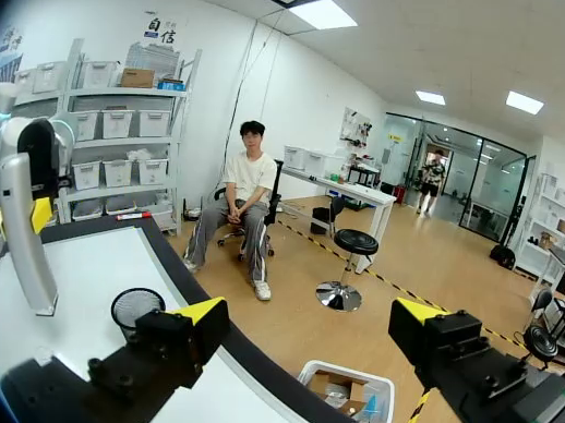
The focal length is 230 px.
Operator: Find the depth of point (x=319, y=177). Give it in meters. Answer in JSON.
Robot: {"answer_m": 2.256}
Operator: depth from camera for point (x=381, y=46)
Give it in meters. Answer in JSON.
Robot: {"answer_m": 2.497}
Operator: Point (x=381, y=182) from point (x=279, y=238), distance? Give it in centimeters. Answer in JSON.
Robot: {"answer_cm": 388.8}
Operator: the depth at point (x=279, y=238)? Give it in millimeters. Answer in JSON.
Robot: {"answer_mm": 2590}
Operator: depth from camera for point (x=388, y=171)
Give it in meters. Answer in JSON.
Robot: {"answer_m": 5.585}
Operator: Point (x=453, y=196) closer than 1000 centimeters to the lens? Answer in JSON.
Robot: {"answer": true}
